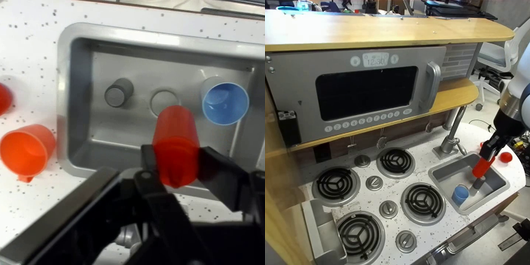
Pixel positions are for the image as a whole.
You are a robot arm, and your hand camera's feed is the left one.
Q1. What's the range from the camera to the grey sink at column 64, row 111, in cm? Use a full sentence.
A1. The grey sink at column 64, row 111 is at a depth of 32.3 centimetres.

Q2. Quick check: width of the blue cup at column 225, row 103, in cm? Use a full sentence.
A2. The width of the blue cup at column 225, row 103 is 4.9 centimetres.

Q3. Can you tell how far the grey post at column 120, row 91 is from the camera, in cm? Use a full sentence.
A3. The distance from the camera to the grey post at column 120, row 91 is 32.0 centimetres.

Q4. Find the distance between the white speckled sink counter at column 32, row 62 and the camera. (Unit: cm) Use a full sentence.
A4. The distance between the lens and the white speckled sink counter at column 32, row 62 is 31.1 centimetres.

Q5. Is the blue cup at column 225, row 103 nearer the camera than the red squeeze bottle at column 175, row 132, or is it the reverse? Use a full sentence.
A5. Of the blue cup at column 225, row 103 and the red squeeze bottle at column 175, row 132, the lower depth value goes to the red squeeze bottle.

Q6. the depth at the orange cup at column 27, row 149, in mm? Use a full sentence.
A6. The camera is separated from the orange cup at column 27, row 149 by 336 millimetres.

